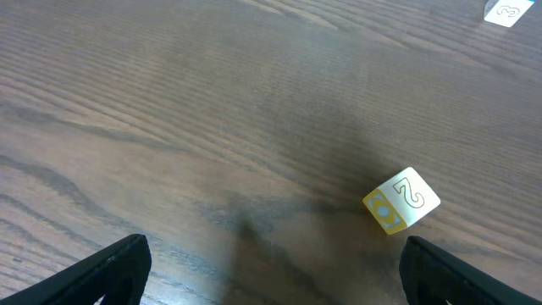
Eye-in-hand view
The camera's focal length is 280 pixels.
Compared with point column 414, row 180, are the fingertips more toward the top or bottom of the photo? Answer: Bottom.
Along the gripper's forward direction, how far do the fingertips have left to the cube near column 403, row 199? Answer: Roughly 7.1 centimeters.
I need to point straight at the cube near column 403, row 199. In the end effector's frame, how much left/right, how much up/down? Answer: Right by 8.2 centimeters, down by 2.9 centimeters.
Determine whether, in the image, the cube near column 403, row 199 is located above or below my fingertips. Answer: Above.
